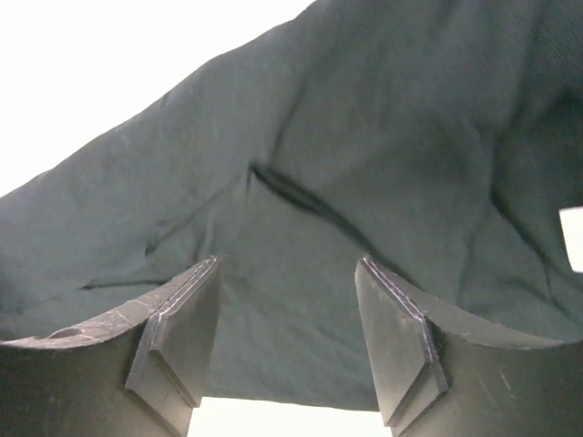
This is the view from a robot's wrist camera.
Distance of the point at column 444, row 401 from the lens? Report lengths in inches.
2.7 inches
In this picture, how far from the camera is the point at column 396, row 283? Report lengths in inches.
4.3 inches
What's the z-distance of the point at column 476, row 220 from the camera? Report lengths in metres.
0.173 metres
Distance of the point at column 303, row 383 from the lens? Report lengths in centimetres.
28.1 centimetres
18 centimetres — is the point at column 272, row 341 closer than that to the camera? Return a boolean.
false
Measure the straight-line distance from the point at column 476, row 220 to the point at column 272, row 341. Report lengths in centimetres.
17.1 centimetres
